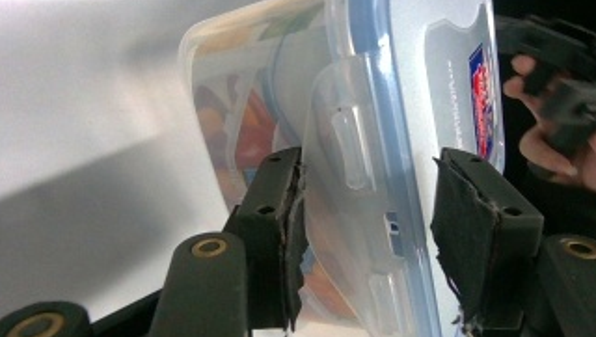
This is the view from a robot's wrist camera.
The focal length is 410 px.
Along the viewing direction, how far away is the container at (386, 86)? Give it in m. It's about 0.089 m away.
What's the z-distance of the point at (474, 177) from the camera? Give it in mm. The depth is 85 mm.
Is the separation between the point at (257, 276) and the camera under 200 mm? yes
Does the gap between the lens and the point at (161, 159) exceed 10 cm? yes
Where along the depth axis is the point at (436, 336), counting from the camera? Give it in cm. The depth is 11.0 cm.
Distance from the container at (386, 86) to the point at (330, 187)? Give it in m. I'd say 0.031 m.
